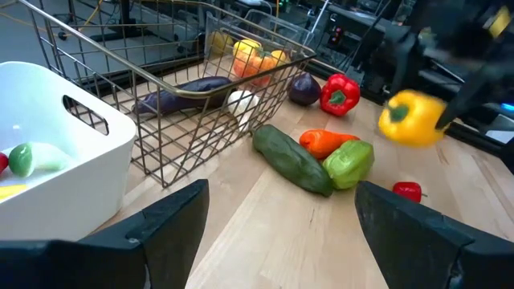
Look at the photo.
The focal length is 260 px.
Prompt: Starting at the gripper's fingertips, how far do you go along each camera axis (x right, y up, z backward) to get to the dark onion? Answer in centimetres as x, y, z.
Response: (7.7, 12.9, -38.8)

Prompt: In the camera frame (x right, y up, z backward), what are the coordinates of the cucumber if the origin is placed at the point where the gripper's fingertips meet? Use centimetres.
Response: (3.3, 0.3, -21.8)

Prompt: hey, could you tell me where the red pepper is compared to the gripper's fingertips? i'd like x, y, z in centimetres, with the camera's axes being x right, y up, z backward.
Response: (15.0, 12.3, -39.4)

